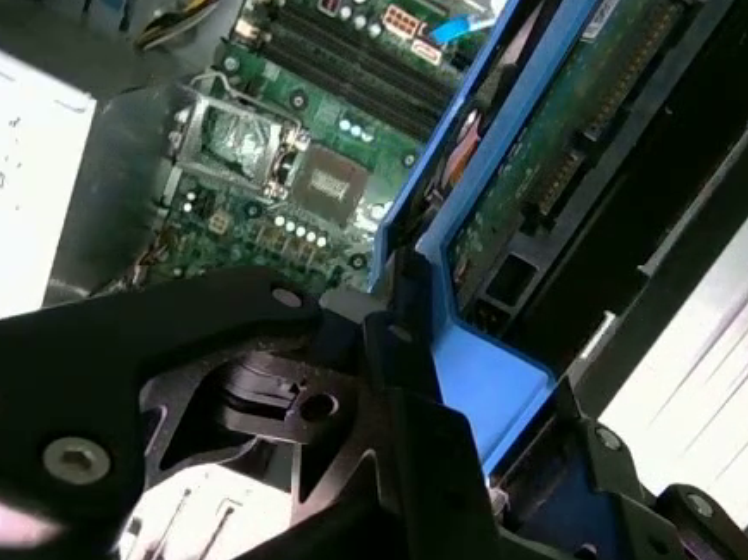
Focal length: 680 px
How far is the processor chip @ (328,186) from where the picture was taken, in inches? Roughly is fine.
17 inches
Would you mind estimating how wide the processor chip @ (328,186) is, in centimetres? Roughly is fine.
4 centimetres
